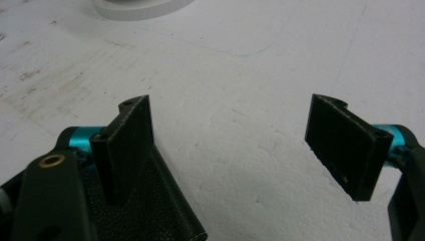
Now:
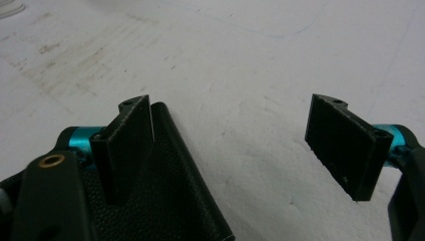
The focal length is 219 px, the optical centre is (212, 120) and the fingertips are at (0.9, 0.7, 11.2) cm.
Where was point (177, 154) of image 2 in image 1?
[154, 164]
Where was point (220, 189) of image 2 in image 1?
[194, 194]
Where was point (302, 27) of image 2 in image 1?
[264, 47]
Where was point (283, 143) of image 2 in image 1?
[249, 149]
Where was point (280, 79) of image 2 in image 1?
[246, 93]
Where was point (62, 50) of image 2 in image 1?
[43, 76]
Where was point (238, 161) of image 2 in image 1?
[210, 168]
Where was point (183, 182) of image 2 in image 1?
[160, 189]
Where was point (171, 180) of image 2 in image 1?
[149, 189]
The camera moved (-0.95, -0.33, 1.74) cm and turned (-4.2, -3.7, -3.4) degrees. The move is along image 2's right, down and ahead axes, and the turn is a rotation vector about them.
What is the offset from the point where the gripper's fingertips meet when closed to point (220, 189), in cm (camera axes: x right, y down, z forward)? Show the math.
Match in image 1: (194, 194)
Lens distortion: small
Without the rotation = (194, 194) rotated by (4.2, 3.7, 3.4) degrees = (205, 176)
Shift in x = 205 - 220 = -15 px
Pixels from centre = 205 - 212 = -7 px
Depth = (focal length * move right - pixels from centre * move ahead) / shift = (219 * (-0.95) - (-7) * 1.74) / (-15) = (-208.05 - (-12.18)) / (-15) = -195.87 / (-15) = 13.1 cm
Right of the camera = (x - centre x) * depth / focal length = (220 - 212) * 13.1 / 219 = 0.5 cm
Down from the camera = (y - centre y) * depth / focal length = (189 - 120) * 13.1 / 219 = 4.1 cm
From the fingertips = (right, down, depth) - fingertips = (0.5, 4.1, 13.1) - (0.9, 0.7, 11.2) = (-0.4, 3.4, 1.9) cm
Between the fingers? no
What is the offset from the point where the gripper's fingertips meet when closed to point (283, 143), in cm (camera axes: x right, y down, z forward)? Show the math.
Match in image 1: (249, 149)
Lens distortion: small
Without the rotation = (249, 149) rotated by (4.2, 3.7, 3.4) degrees = (262, 136)
Shift in x = 262 - 283 = -21 px
Pixels from centre = 262 - 212 = 50 px
Depth = (focal length * move right - pixels from centre * move ahead) / shift = (219 * (-0.95) - 50 * 1.74) / (-21) = (-208.05 - 87) / (-21) = -295.05 / (-21) = 14.1 cm
Right of the camera = (x - centre x) * depth / focal length = (283 - 212) * 14.1 / 219 = 4.6 cm
Down from the camera = (y - centre y) * depth / focal length = (143 - 120) * 14.1 / 219 = 1.5 cm
From the fingertips = (right, down, depth) - fingertips = (4.6, 1.5, 14.1) - (0.9, 0.7, 11.2) = (3.7, 0.8, 2.9) cm
Between the fingers? no
